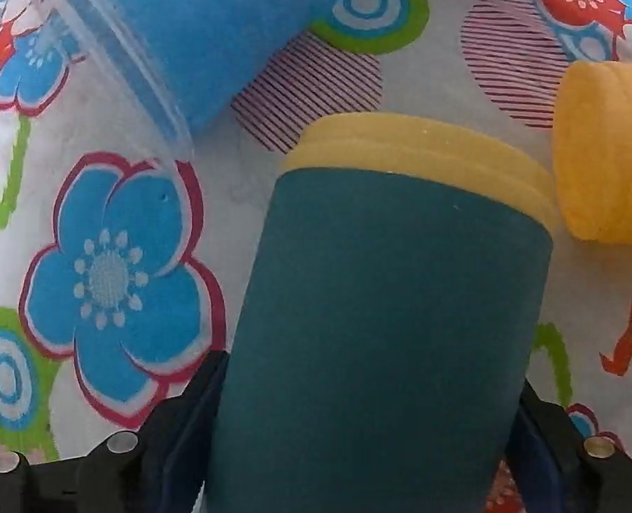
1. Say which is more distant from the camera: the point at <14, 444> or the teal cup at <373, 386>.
the point at <14, 444>
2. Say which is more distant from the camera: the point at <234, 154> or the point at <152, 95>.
the point at <234, 154>
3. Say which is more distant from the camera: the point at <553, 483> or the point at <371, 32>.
the point at <371, 32>
